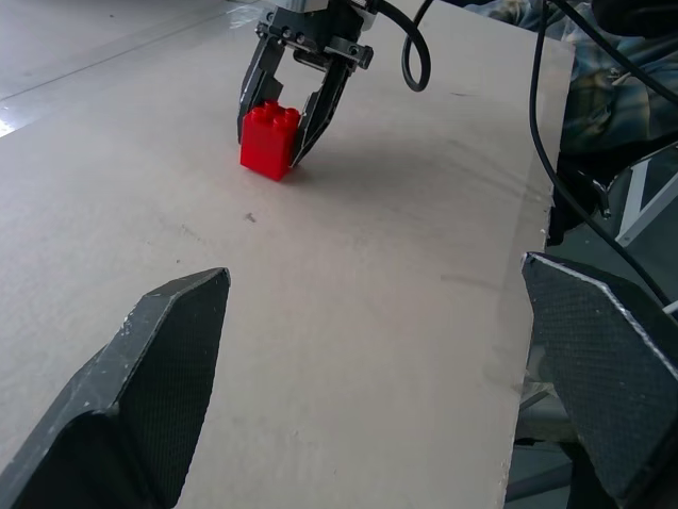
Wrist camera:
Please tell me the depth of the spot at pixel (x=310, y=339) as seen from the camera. Its depth is about 0.205 m.
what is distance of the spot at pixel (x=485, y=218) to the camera Depth: 0.290 m.
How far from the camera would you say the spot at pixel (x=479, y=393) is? 0.199 m.
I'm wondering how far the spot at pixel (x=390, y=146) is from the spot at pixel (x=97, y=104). Around 0.219 m, point to point.
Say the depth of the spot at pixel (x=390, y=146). The camera is 0.328 m from the spot at pixel (x=390, y=146).
